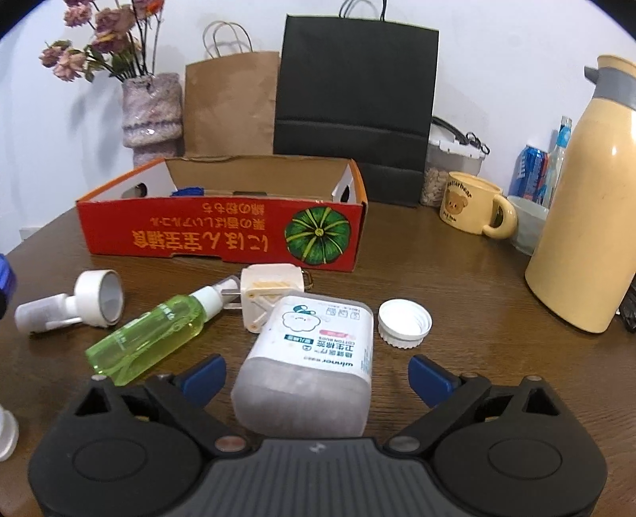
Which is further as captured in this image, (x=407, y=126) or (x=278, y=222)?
(x=407, y=126)

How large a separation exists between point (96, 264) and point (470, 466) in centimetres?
37.7

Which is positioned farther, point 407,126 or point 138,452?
point 407,126

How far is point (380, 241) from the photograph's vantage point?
0.359 meters

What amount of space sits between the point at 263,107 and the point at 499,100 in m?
0.486

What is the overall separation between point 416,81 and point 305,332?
44.2cm

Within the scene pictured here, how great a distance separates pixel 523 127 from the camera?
0.463 metres

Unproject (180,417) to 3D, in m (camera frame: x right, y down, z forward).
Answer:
(-0.035, 0.033, 0.063)

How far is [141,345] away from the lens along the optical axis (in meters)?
0.157

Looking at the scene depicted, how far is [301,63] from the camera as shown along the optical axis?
378 mm

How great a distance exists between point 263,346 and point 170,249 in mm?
200

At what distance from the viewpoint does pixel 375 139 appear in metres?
0.436

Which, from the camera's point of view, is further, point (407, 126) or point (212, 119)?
point (212, 119)

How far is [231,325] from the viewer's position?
0.217 m

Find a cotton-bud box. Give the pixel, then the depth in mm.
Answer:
(313, 358), 140 mm

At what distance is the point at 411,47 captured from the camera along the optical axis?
1.107 feet

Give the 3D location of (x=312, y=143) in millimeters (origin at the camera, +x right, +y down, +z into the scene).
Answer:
(-12, -239, 452)

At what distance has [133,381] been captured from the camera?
160mm
